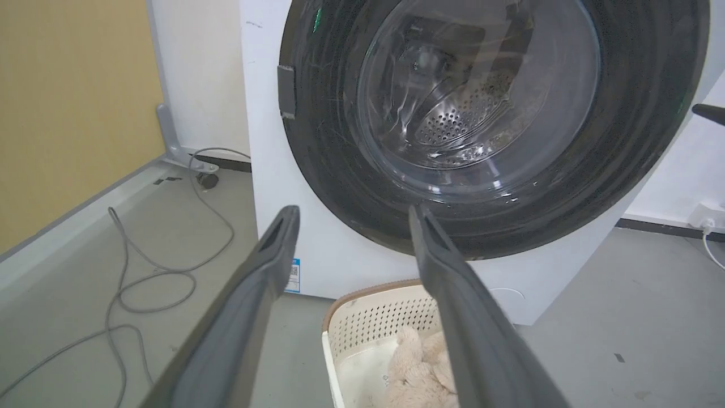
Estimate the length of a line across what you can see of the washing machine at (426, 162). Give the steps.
True size ≈ 55.3 cm
Edges: (252, 162), (656, 162)
Size in the image = 656 − 252 = 404 px
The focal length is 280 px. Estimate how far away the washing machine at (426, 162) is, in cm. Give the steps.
Depth = focal length × true size ÷ size in the image = 280 × 55.3 ÷ 404 = 38.3 cm
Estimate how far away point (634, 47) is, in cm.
28.8
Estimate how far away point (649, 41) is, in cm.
27.6
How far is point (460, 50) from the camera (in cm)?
36.0
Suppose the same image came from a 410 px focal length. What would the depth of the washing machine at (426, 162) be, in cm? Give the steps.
Depth = focal length × true size ÷ size in the image = 410 × 55.3 ÷ 404 = 56.1 cm
